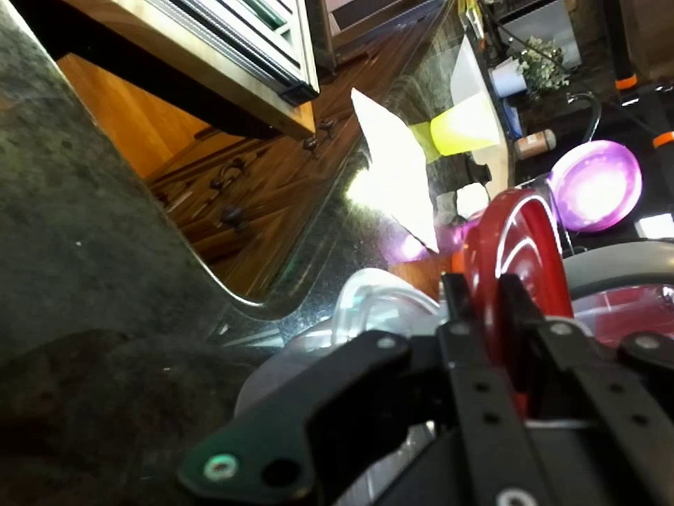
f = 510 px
Quick one: depth of the spot at pixel [197, 79] (cm)? Return JSON.
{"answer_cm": 54}
I want to know how far the spot at pixel [67, 211] is from the camera. I need it in cm. Return JSON.
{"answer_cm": 21}
how about the spot at pixel [203, 466], is it farther than 4 centimetres from the camera
Return JSON.
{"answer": true}
how far apart the spot at pixel [197, 79] and the spot at pixel [203, 466]
I need it in cm. Return JSON.
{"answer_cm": 52}
Find the distance between the spot at pixel [649, 138] and the camera. I need it in cm. Return JSON.
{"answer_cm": 76}
Compare the spot at pixel [635, 416] with the spot at pixel [664, 301]: which one is closer to the camera? Return JSON.
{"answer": "spot at pixel [635, 416]"}
